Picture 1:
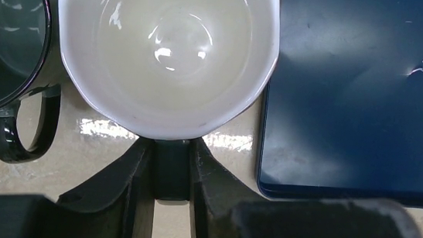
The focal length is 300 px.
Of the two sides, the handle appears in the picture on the left.
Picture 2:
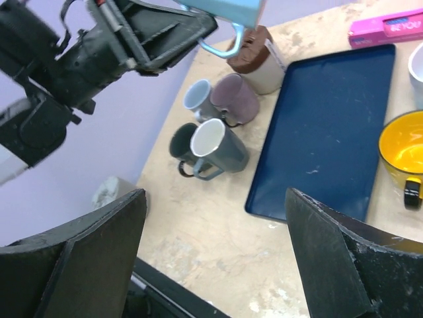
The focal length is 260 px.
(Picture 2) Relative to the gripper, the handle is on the right.
